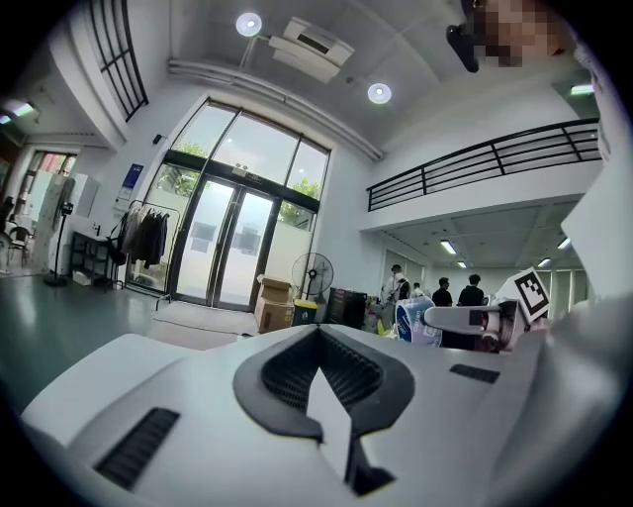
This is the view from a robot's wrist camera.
Question: Estimate how far from the lens pixel (x=386, y=232) is.
Answer: Approx. 4.0 meters.

Question: Which has the larger depth value, pixel (x=453, y=284) or pixel (x=279, y=226)?
Answer: Pixel (x=453, y=284).

Question: Which one is closer to the lens, pixel (x=416, y=239) or pixel (x=267, y=203), in this image?
Answer: Pixel (x=267, y=203).

Question: Which is the more faraway one, pixel (x=421, y=200) or pixel (x=364, y=326)?
Answer: Pixel (x=364, y=326).

